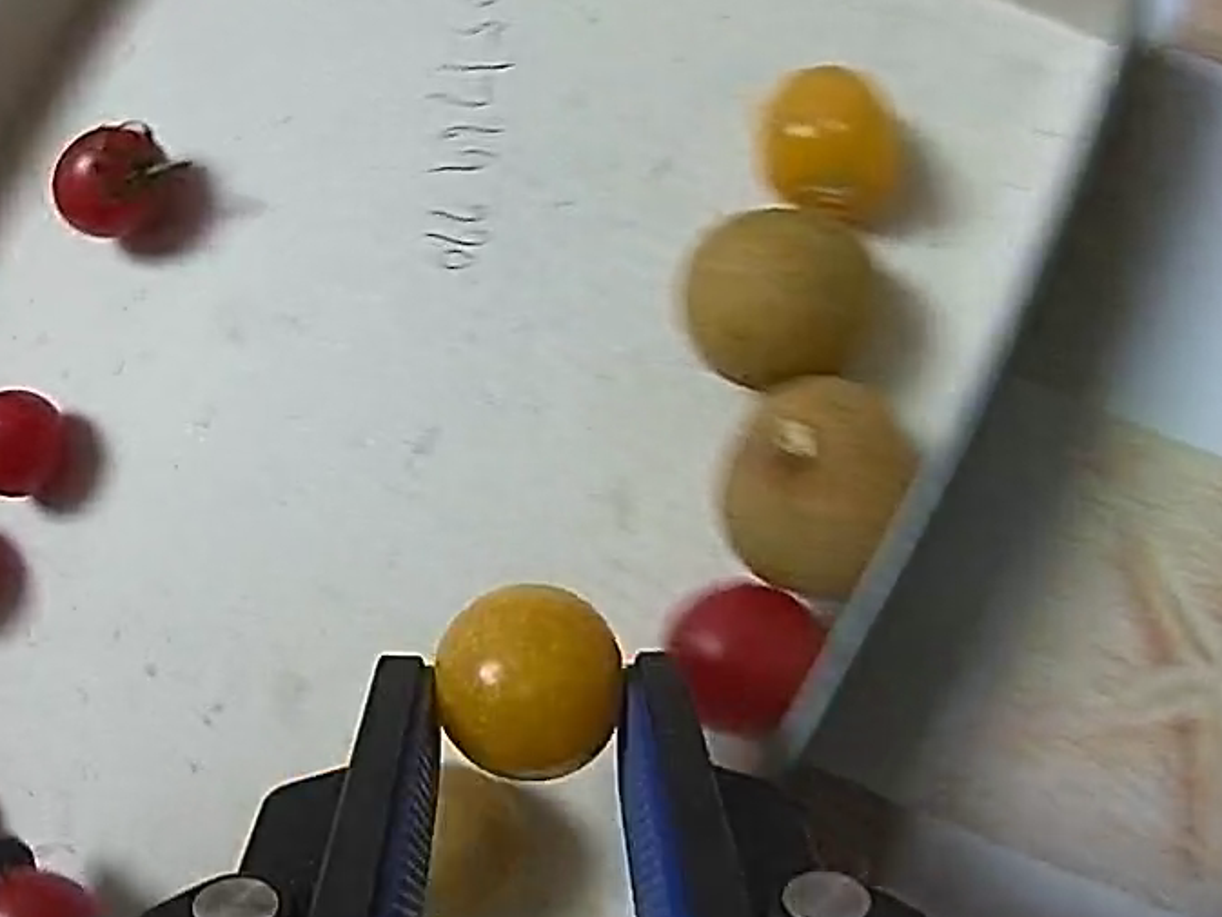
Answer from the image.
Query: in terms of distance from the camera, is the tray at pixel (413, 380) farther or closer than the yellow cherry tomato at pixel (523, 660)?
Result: farther
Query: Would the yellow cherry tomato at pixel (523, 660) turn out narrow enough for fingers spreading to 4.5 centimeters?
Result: yes
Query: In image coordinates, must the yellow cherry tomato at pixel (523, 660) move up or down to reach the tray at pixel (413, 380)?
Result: up
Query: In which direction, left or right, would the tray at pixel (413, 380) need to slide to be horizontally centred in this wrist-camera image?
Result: right
